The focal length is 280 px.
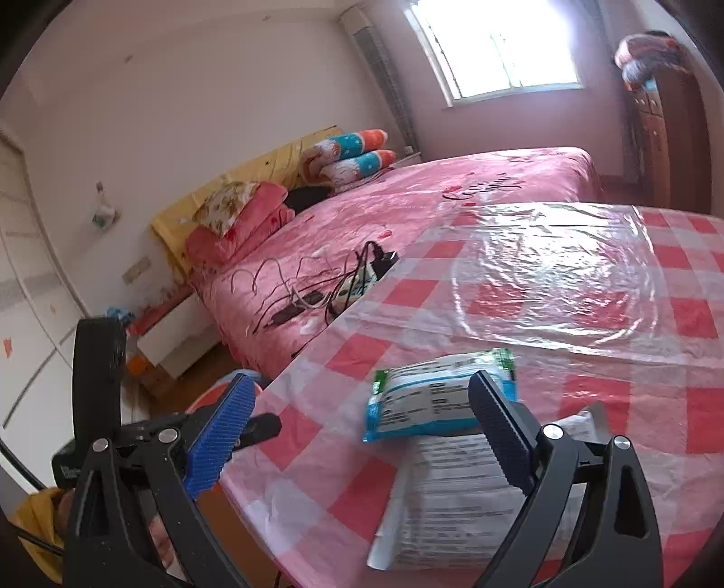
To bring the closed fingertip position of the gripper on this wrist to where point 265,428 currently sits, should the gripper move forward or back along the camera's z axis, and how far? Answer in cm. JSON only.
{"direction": "forward", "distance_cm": 3.3}

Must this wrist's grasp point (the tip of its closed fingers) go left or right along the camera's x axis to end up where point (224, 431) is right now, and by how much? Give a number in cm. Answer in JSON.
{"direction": "left", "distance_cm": 4.9}

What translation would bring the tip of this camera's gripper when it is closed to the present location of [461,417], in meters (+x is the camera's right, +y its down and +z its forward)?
(0.062, 0.041, 0.035)

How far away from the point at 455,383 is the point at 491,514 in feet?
0.299

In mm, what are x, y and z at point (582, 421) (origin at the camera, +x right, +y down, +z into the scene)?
(128, 72, 115)

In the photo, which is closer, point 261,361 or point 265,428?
point 265,428

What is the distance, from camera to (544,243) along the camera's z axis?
1.019 ft

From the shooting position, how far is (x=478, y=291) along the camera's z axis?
0.960 ft

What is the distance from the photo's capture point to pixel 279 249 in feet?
4.376

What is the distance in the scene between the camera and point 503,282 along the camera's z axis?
286mm

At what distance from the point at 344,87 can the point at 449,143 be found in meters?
1.275

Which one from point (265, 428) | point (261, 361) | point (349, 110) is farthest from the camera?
point (349, 110)

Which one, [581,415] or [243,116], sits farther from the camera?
[243,116]

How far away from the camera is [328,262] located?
2.830 feet

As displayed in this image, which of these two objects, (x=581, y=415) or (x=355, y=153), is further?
(x=355, y=153)

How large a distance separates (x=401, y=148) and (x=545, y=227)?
2.899m

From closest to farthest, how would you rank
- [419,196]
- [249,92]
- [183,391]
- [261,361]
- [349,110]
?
[261,361]
[419,196]
[183,391]
[249,92]
[349,110]

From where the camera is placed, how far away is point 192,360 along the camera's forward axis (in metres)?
1.579

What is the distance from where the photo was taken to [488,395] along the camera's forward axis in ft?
0.305

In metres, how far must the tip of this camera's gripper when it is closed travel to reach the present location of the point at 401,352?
0.141

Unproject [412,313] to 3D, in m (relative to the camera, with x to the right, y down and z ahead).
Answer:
(0.054, 0.016, 0.308)

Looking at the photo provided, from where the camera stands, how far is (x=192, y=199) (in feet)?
5.546

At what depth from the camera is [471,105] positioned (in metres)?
2.072

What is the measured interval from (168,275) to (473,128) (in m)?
2.983

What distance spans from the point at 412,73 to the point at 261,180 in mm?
1952

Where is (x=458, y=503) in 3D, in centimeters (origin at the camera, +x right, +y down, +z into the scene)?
(5.0, 10.9, 11.3)

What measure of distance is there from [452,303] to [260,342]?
0.495 metres
